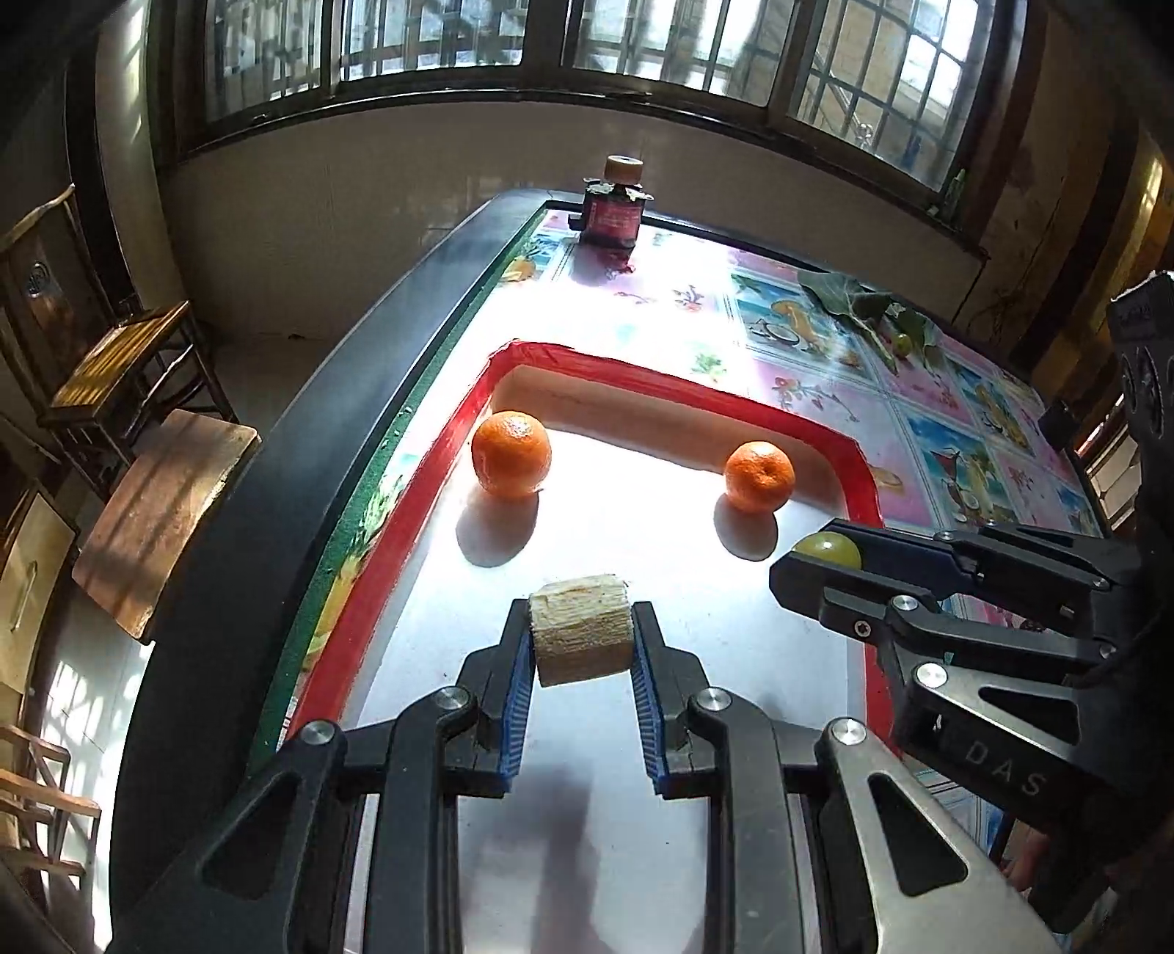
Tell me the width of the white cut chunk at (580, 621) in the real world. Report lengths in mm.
24 millimetres
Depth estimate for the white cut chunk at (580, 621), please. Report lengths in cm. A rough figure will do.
11 centimetres
